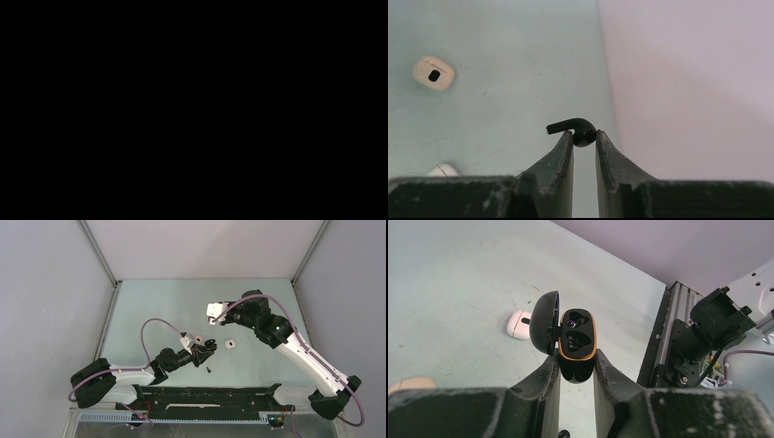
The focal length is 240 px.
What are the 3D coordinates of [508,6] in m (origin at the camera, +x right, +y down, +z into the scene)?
(-0.149, -0.210, 0.479)

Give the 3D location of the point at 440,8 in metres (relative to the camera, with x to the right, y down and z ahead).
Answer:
(-0.234, -0.169, 0.390)

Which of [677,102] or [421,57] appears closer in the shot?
[421,57]

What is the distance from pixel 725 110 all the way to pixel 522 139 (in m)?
0.452

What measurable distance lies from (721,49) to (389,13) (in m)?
0.607

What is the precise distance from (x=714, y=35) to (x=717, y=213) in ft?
1.894

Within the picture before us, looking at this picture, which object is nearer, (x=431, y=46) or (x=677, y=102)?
(x=431, y=46)

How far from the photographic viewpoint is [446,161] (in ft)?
1.274

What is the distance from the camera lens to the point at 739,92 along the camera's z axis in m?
0.495

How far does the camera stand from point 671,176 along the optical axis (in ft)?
2.102

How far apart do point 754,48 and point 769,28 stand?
0.141ft

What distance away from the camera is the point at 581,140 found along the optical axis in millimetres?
143

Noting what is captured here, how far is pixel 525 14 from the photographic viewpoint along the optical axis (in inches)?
20.04

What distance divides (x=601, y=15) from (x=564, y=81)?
0.262 meters

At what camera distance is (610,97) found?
0.714m

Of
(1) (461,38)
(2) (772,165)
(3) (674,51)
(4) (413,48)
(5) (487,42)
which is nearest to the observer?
(4) (413,48)

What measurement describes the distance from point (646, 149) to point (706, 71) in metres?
0.270

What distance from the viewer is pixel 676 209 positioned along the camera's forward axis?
0.031m

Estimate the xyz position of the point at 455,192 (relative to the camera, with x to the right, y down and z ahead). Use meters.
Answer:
(-0.018, 0.012, 0.034)

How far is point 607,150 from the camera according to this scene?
0.104m

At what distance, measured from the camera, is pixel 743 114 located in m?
0.498

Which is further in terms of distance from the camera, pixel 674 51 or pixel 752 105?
pixel 674 51

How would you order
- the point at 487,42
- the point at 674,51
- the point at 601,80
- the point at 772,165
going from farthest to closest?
the point at 601,80 > the point at 674,51 > the point at 772,165 > the point at 487,42
